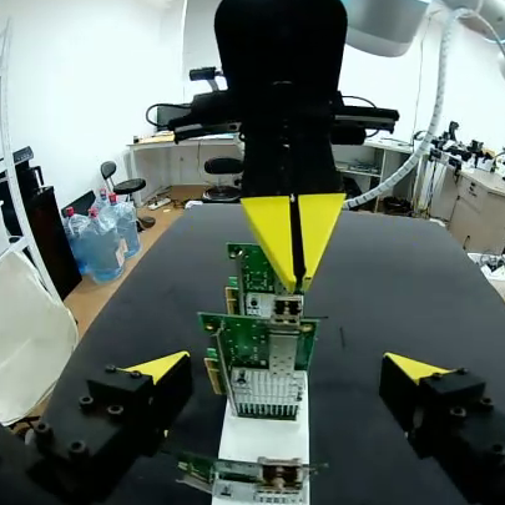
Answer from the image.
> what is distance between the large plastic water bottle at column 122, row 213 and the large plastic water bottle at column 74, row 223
383 mm
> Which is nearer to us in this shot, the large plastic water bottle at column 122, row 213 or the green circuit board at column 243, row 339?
the green circuit board
